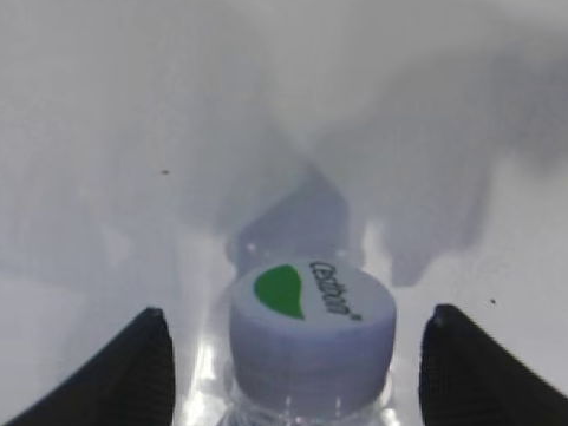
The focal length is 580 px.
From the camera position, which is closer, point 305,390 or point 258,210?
point 305,390

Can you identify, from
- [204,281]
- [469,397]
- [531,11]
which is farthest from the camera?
[204,281]

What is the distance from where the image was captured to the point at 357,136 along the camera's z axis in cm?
13.0

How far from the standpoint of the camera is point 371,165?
133mm

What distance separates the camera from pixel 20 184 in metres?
0.13

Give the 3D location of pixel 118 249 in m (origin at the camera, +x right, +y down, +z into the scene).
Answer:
(-0.039, 0.009, 0.139)

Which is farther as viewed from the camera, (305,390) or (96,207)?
(96,207)

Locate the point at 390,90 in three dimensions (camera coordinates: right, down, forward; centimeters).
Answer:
(2.3, -2.7, 12.7)

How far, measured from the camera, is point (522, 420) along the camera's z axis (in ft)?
0.25

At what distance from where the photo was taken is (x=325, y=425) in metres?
0.11

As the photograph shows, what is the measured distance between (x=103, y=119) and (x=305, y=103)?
0.04 metres

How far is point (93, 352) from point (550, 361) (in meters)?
0.12

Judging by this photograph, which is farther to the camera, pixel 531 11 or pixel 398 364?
pixel 398 364

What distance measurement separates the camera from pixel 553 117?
0.425 ft

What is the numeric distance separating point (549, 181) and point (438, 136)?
29mm

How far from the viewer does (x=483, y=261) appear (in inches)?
5.58

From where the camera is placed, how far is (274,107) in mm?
128

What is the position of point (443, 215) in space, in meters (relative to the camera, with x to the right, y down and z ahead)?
(0.038, 0.001, 0.137)

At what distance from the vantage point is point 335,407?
10.3 centimetres

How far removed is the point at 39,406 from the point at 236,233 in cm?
6.4

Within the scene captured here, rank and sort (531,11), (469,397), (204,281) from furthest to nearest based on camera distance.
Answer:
(204,281), (531,11), (469,397)
